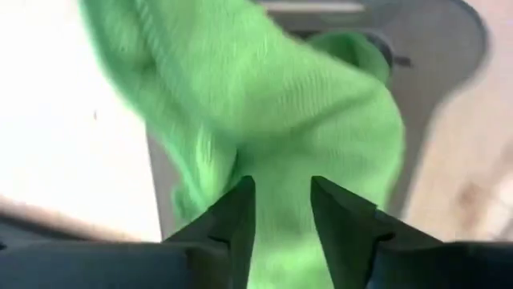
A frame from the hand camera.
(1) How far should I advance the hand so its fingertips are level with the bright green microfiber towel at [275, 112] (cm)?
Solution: Approximately 2.9 cm.
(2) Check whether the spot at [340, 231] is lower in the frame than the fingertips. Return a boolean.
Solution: True.
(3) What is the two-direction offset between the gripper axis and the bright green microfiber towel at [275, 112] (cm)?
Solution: Left: 0.2 cm and up: 2.8 cm.
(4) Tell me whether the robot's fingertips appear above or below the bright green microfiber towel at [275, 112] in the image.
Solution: Below.
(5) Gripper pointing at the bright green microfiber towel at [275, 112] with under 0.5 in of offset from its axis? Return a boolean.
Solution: False
